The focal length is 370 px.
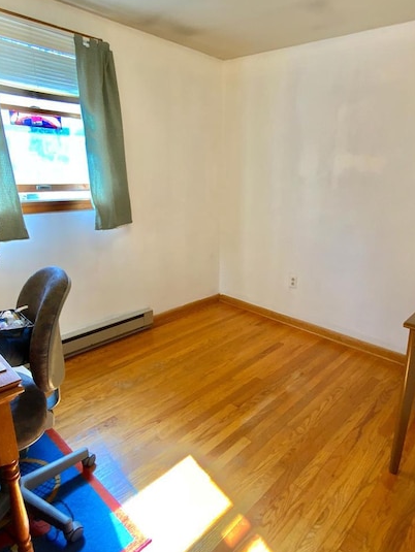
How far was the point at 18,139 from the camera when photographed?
2.38 meters

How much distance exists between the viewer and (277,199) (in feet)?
10.5

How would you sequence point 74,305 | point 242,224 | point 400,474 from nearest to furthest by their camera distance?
point 400,474 < point 74,305 < point 242,224

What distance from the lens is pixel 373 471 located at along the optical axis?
1.73m

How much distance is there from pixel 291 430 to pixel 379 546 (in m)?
0.68

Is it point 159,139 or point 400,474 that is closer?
point 400,474

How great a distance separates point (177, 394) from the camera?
7.68 ft

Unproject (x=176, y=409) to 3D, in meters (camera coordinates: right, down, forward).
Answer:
(-0.18, 0.80, 2.20)

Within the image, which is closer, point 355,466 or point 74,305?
point 355,466

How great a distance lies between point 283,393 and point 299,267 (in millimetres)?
1217

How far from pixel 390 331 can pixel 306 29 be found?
7.28 ft

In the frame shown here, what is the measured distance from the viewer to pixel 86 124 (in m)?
2.52

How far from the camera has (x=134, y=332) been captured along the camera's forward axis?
3143mm

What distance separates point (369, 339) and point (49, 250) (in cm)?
246

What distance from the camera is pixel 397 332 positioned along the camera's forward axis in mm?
2627

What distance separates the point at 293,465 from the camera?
1.78m

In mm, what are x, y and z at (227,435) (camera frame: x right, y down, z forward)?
(115, 877, 1990)

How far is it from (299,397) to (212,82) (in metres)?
2.77

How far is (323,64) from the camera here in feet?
8.84

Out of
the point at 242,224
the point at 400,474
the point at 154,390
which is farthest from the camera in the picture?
the point at 242,224

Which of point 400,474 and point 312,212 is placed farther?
point 312,212

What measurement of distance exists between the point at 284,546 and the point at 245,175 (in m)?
2.83

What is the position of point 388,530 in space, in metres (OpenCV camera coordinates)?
(0.74, 1.04, 1.45)
